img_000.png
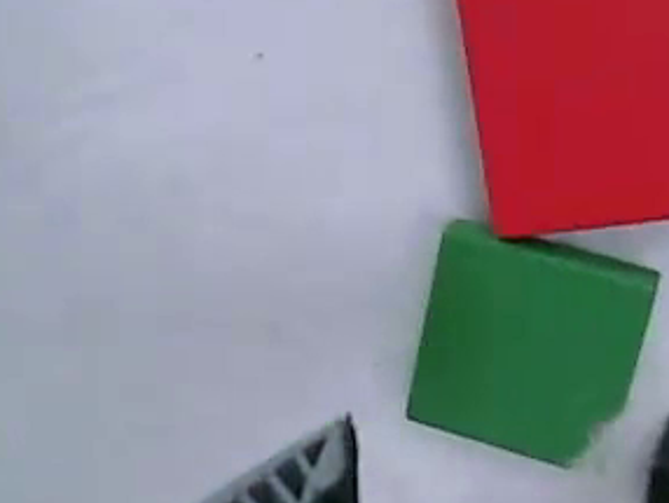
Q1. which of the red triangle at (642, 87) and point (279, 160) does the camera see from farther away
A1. Point (279, 160)

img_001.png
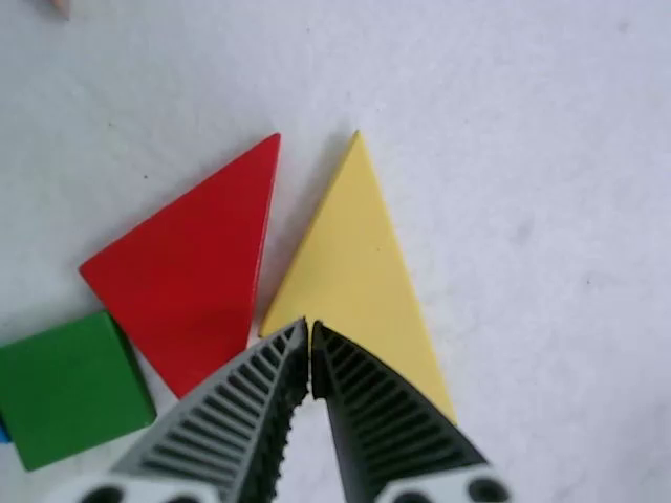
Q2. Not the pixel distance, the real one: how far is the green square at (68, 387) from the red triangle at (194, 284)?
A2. Approx. 0.040m

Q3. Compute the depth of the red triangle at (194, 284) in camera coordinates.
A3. Approx. 0.128m

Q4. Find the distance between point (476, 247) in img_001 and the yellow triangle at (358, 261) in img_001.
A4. Approx. 0.039m

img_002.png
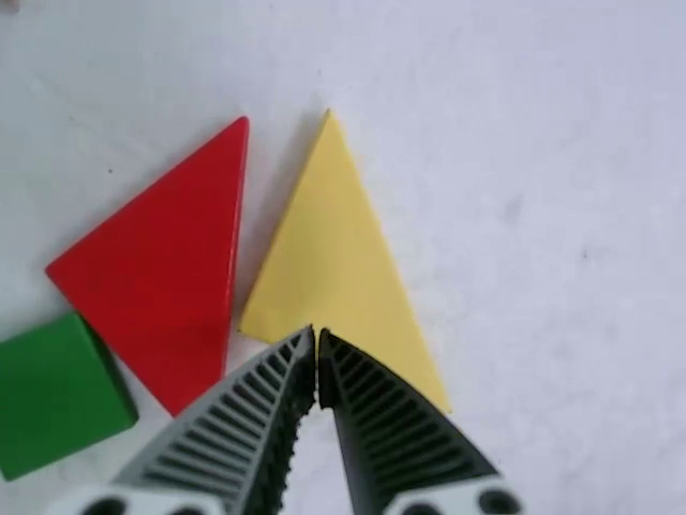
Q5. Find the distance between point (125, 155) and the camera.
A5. Approx. 0.130m

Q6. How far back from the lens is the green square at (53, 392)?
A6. Approx. 0.121m

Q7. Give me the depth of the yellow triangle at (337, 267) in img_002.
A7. Approx. 0.129m

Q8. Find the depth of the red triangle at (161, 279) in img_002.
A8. Approx. 0.125m

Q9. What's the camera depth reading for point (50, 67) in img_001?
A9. Approx. 0.128m

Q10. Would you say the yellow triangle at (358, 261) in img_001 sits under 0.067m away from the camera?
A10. No

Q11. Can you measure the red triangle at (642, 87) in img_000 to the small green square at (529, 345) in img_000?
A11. Approx. 0.042m

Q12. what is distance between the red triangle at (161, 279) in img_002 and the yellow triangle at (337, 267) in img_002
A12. Approx. 0.045m

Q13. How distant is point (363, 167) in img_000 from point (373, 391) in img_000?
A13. Approx. 0.040m

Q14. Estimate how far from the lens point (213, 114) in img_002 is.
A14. Approx. 0.131m

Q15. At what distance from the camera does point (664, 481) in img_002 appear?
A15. Approx. 0.156m

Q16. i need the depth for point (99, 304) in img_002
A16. Approx. 0.124m

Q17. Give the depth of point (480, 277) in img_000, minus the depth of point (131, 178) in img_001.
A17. 0.028m

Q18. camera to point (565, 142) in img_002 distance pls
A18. Approx. 0.142m

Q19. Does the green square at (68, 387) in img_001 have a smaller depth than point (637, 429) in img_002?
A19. Yes

